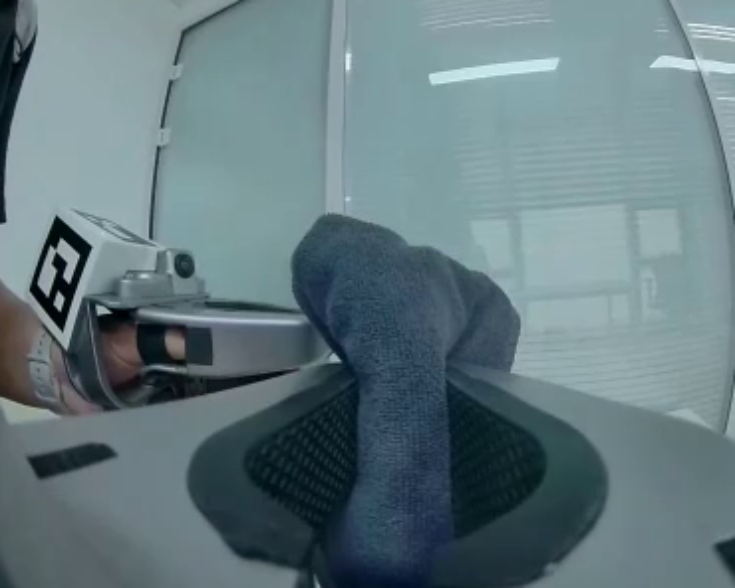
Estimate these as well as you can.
Q: How much distance separates the camera from the spot at pixel x=648, y=40?
A: around 41.4 cm
Q: Quick sanity check: the cloth located at x=400, y=298 more than 20 cm out from the camera?
A: no
Q: Could you figure out which of the spot at pixel x=416, y=283 and the spot at pixel x=523, y=277 is farther away?
A: the spot at pixel x=523, y=277
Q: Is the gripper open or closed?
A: Closed, gripping something
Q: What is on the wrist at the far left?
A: A light-coloured watch or band
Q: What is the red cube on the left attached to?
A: The cube is white with black markings; it's on a hand-held device
